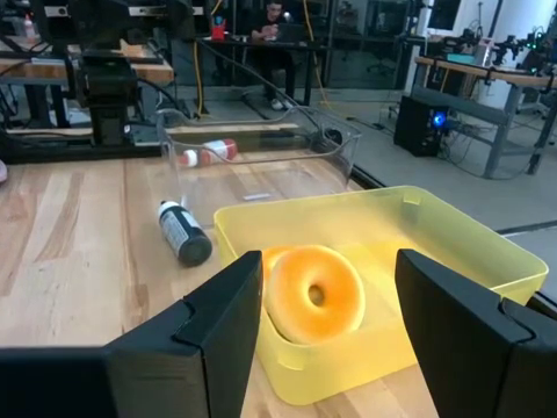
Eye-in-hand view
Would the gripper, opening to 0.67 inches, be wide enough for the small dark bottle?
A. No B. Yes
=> A
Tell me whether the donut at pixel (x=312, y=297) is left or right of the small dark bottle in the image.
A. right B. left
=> A
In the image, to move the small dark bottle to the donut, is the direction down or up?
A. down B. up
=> A
